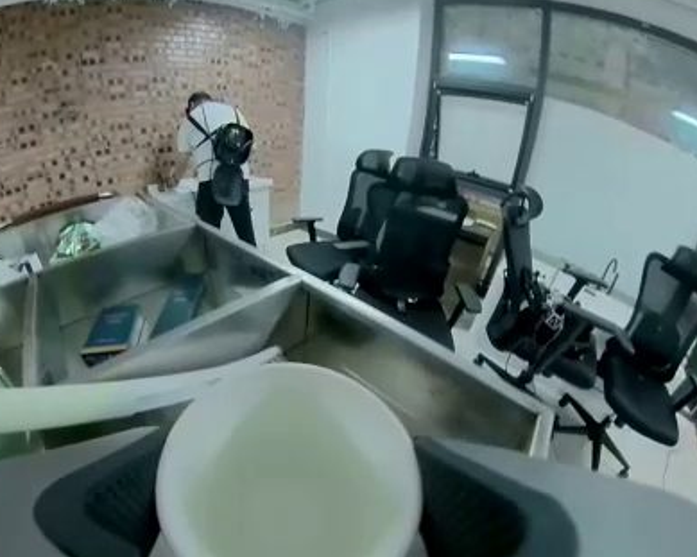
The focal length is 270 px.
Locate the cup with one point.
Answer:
(285, 502)

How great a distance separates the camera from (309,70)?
2637mm

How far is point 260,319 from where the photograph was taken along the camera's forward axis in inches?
8.19

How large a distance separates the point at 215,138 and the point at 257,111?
4.139ft

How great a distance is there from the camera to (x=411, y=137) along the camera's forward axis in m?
2.372

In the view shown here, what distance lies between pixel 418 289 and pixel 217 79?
8.159 ft

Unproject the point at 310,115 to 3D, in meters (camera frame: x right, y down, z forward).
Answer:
(-0.365, -1.879, 2.856)

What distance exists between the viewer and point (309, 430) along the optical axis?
0.079 metres

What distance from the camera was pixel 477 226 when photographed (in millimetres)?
1924

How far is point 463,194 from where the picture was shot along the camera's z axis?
254.1 cm

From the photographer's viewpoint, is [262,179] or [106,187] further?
[262,179]

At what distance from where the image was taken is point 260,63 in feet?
7.375

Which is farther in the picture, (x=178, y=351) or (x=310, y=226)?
(x=310, y=226)

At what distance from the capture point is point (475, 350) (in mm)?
1851

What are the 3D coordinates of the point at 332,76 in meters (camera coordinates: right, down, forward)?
(-0.083, -2.136, 2.525)

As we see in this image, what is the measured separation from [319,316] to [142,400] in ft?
0.508

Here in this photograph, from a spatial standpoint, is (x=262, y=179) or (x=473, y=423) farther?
(x=262, y=179)

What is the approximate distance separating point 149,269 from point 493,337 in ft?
4.714
